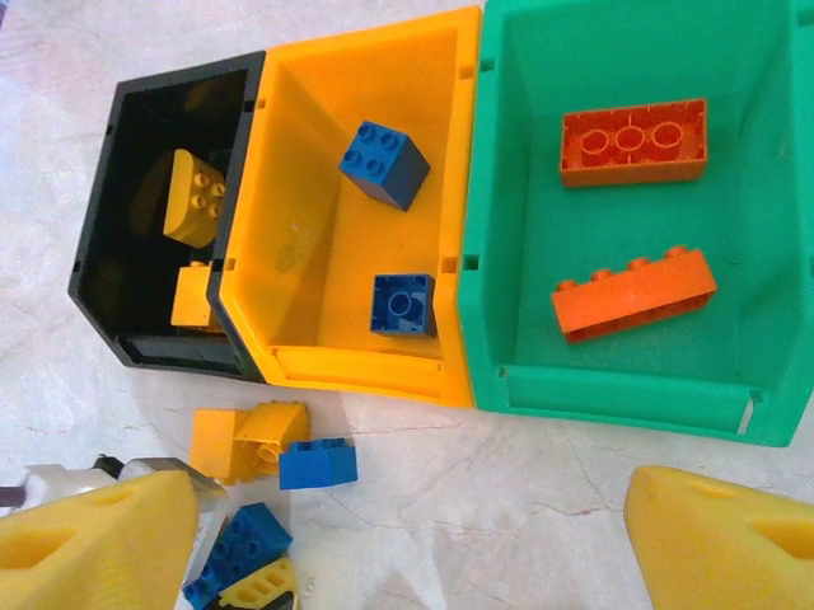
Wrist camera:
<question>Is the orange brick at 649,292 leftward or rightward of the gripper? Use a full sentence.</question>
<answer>From the hand's current position, the orange brick at 649,292 is to the right.</answer>
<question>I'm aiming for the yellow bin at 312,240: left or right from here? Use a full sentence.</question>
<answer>Relative to the gripper, the yellow bin at 312,240 is on the left.</answer>
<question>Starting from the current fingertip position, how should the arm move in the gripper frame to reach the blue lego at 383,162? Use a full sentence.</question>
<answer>For the jaws to reach the blue lego at 383,162, they need to travel 1.2 cm left, 2.3 cm up and 21.1 cm forward.</answer>
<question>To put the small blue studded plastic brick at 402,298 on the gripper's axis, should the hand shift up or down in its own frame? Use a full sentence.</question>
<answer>To aim directly at the small blue studded plastic brick at 402,298, the end effector must shift, in its own frame, down.</answer>
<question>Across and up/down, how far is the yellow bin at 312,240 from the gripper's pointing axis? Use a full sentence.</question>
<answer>In the gripper's own frame, pointing the fingers straight at the yellow bin at 312,240 calls for a shift of 5.5 cm left and 2.4 cm down.</answer>
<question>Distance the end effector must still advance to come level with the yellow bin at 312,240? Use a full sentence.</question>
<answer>The along-axis distance from the fingertips to the yellow bin at 312,240 works out to 21.7 cm.</answer>
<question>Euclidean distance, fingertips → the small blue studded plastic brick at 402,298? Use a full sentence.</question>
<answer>The separation between the fingertips and the small blue studded plastic brick at 402,298 measures 18.0 cm.</answer>
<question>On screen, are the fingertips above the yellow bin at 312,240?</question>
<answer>No.</answer>
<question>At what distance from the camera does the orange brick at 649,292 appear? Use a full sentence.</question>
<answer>Looking through the camera, the orange brick at 649,292 is about 21.1 cm away.</answer>
